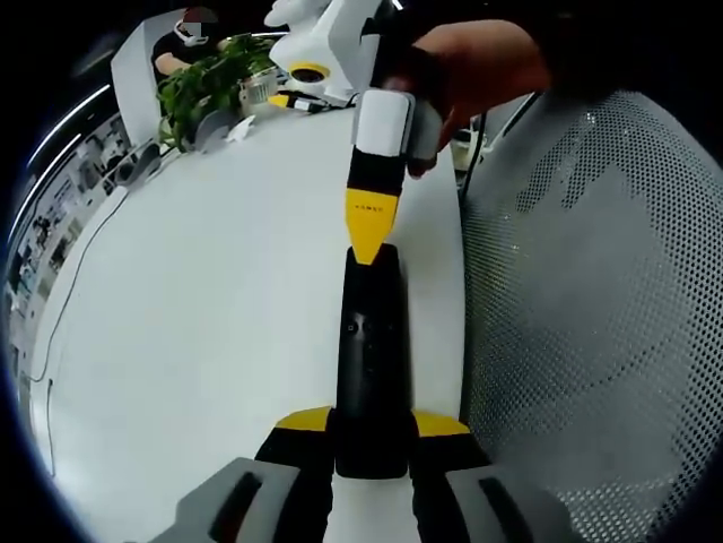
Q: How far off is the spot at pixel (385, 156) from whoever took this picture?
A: Depth: 0.096 m.
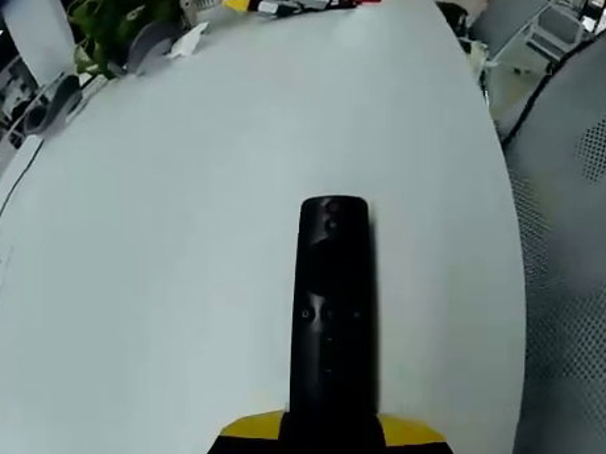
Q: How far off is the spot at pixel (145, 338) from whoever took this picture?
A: Depth: 0.137 m.
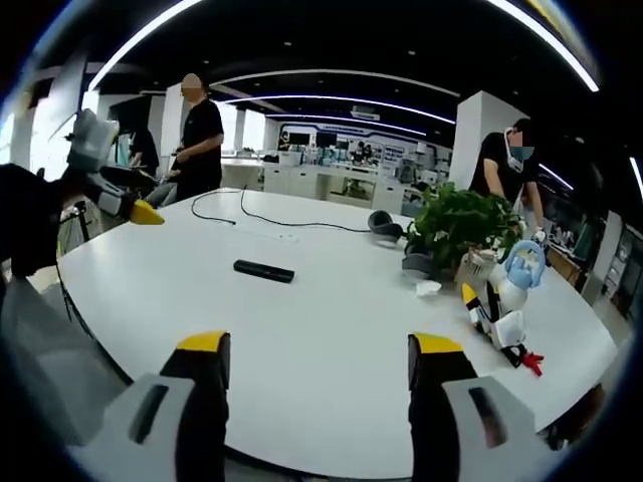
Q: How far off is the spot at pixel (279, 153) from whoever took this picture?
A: Depth: 2.609 m.
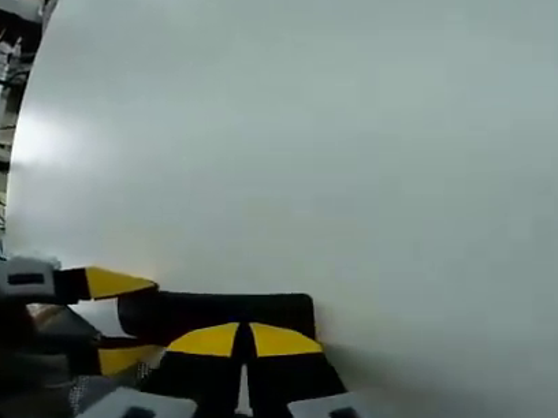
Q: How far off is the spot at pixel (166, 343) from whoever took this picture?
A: Depth: 0.162 m.
